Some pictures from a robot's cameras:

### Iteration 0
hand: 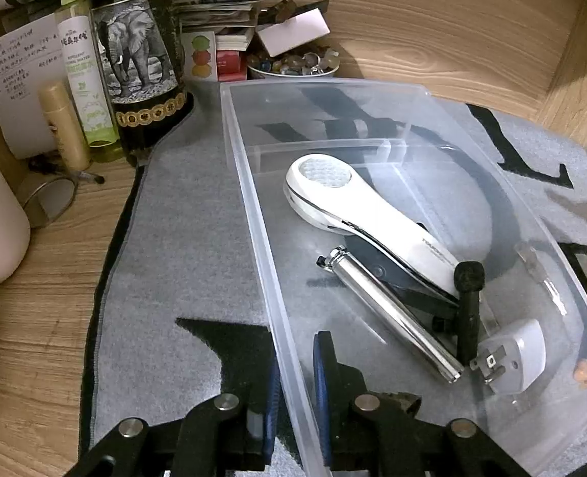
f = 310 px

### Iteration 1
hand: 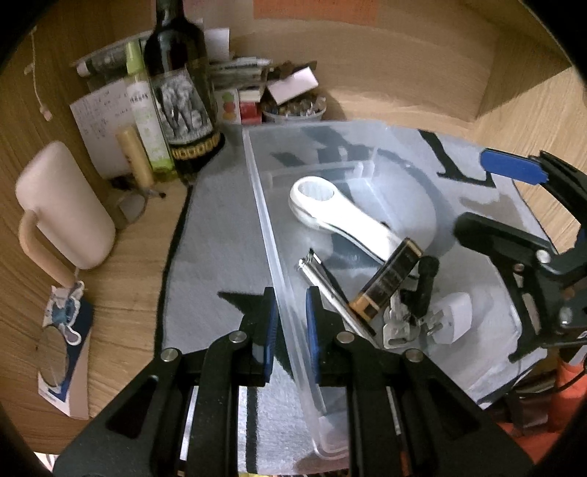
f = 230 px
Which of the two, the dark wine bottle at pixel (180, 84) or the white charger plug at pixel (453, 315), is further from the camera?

The dark wine bottle.

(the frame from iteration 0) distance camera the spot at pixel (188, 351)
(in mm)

Approximately 158 mm.

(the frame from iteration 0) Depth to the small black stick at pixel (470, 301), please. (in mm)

Approximately 156 mm.

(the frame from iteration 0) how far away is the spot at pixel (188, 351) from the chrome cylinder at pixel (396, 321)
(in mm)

Approximately 117 mm.

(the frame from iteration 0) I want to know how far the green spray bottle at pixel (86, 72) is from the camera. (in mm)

Approximately 201 mm.

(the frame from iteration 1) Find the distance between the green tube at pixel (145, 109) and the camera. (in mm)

Approximately 199 mm.

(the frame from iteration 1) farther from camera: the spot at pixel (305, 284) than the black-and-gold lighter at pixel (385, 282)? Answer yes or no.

Yes.

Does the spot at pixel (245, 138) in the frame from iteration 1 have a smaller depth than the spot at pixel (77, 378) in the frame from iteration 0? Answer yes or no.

No.

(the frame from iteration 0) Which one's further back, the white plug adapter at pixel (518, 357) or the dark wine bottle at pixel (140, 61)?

The dark wine bottle.

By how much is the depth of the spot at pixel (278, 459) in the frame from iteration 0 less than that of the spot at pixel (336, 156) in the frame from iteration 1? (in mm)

126 mm.

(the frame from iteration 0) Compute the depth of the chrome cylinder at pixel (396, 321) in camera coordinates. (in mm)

Approximately 165 mm.

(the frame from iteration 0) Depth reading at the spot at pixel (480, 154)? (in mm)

Approximately 178 mm.

